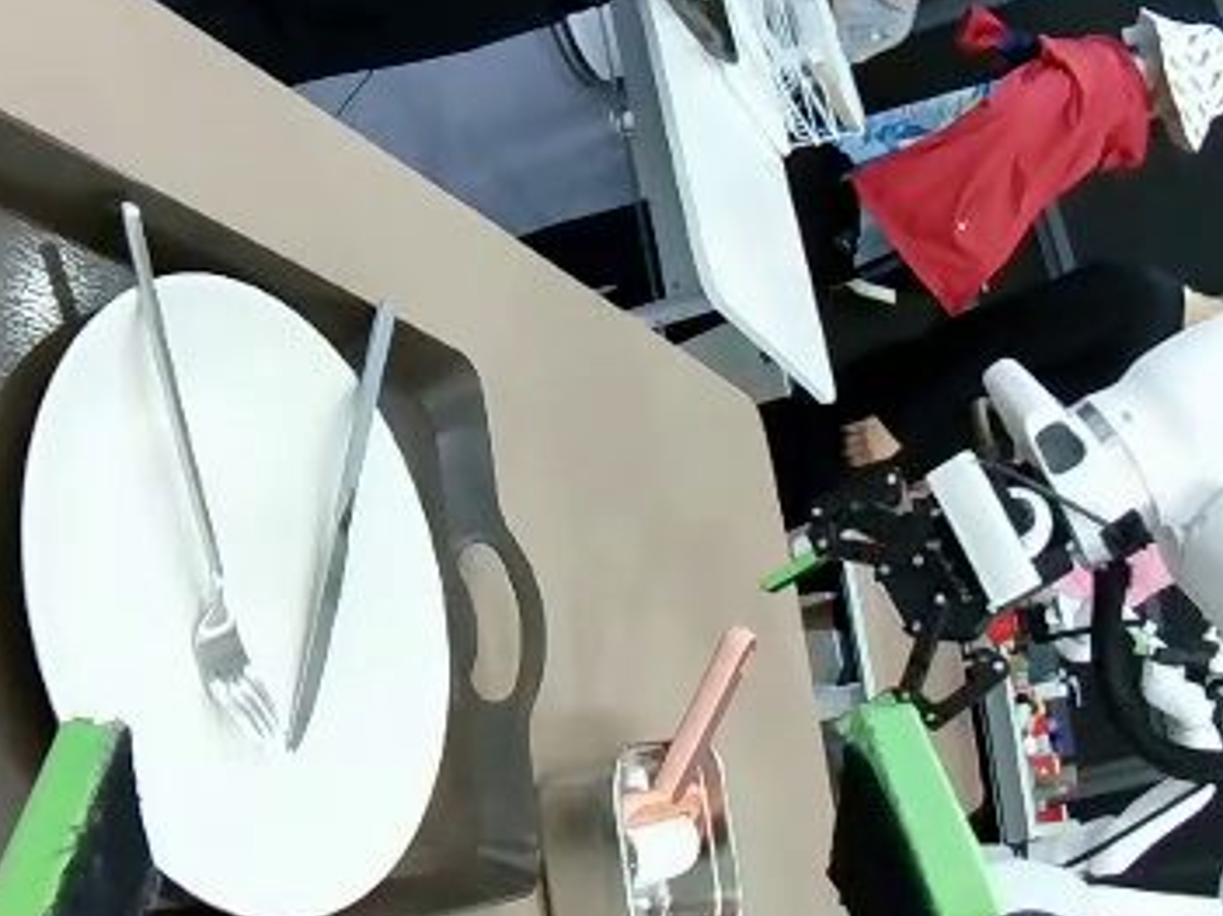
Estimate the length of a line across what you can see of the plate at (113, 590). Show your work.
Physical size ≈ 24.3 cm
Edges: (148, 299), (323, 912)
Size in the image = √((323 − 148)² + (912 − 299)²) = 637 px
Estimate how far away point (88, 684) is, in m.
0.40
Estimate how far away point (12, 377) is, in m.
0.42
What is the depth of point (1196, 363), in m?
0.63
